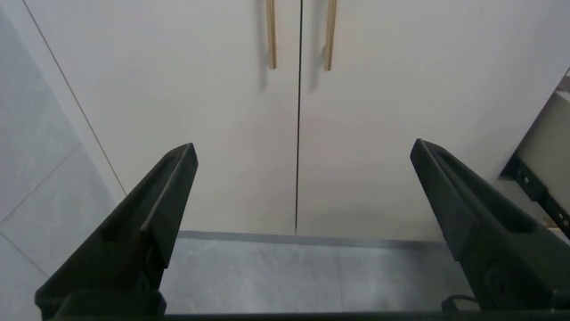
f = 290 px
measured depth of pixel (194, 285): 749mm
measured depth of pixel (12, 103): 433mm
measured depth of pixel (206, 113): 512mm
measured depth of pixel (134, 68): 462mm
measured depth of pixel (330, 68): 433mm
